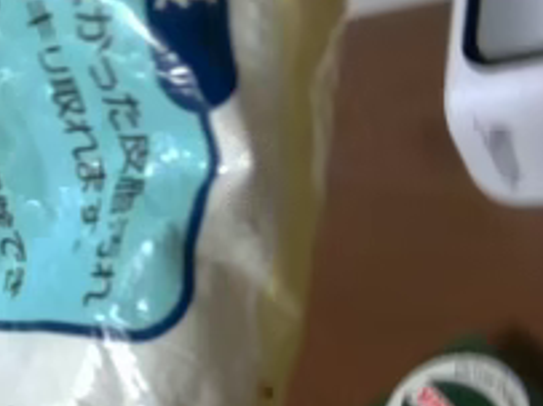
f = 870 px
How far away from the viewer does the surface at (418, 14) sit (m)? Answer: approximately 0.529 m
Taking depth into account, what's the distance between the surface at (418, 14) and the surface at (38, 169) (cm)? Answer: approximately 48.3 cm
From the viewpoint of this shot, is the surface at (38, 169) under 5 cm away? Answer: no
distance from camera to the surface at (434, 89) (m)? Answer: approximately 0.481 m
